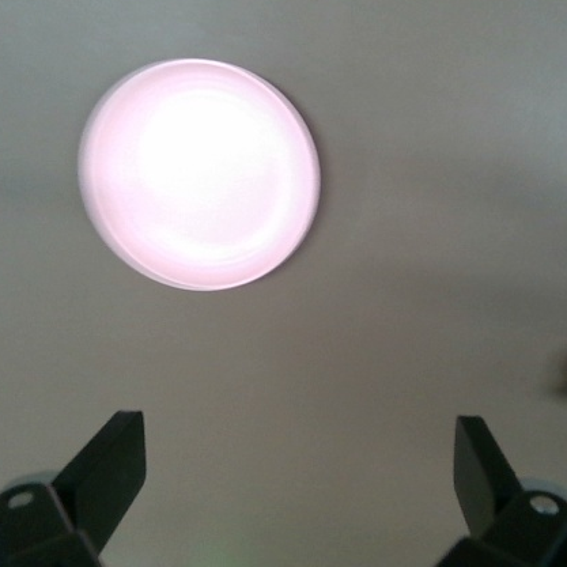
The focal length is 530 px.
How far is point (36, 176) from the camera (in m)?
0.471
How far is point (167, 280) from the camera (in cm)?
48.0
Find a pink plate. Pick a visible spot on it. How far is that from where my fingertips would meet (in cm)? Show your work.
Where the fingertips would meet: at (300, 445), depth ≈ 16.4 cm
Pink plate: at (200, 169), depth ≈ 46.4 cm
Forward = object depth - fingertip depth = 46.4 - 16.4 = 30.0 cm
Right of the fingertips ≈ -10.7 cm
Down from the fingertips ≈ -13.0 cm
Total distance = sqrt(forward^2 + right^2 + down^2) = sqrt(30.0^2 + (-10.7)^2 + (-13.0)^2) = 34.4 cm
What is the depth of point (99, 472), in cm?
12.2
